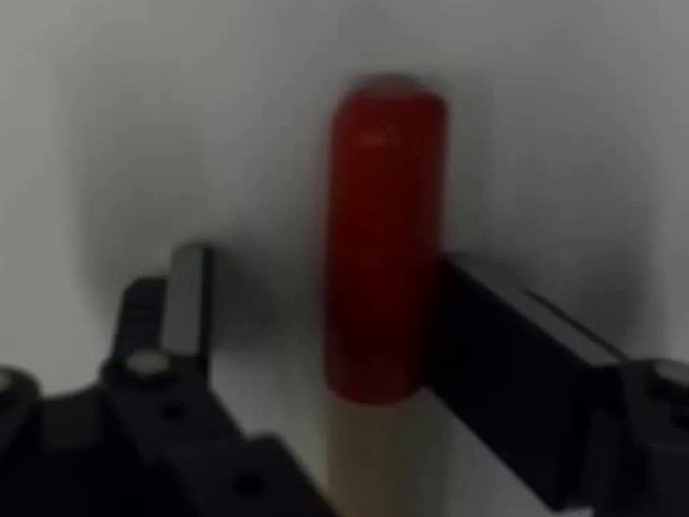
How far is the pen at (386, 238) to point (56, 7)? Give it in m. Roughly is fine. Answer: 0.06 m
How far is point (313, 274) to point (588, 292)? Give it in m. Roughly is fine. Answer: 0.04 m
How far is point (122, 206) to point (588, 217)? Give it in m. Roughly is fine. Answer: 0.07 m
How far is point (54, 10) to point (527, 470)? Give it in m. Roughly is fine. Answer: 0.09 m
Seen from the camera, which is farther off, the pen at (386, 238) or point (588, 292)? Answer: point (588, 292)
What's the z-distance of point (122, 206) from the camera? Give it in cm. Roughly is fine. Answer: 16 cm
